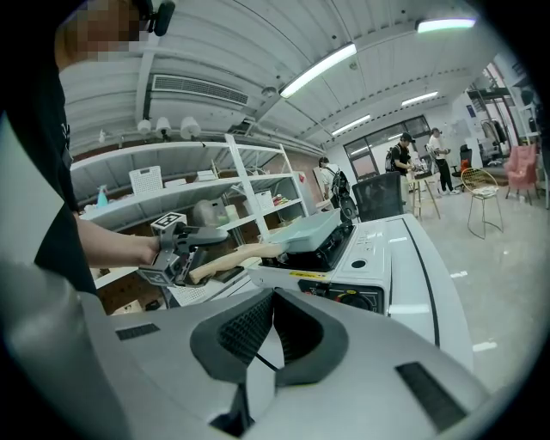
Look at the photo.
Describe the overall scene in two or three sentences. A wide-angle view shows a bright indoor workspace, with a gripper's dark jaws in the foreground and a portable stove holding a pale green item just ahead. A person in dark clothing stands on the left beside white shelves, with a black gripping device at their hand. Other people and some chairs, including a pink one, are in the background.
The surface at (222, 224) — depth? The camera is 1.12 m from the surface at (222, 224).
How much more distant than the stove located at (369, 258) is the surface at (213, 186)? Depth difference is 0.91 m.
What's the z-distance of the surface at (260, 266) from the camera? Looks like 0.34 m.
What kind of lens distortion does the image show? Fisheye distortion
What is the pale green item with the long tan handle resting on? A portable stove
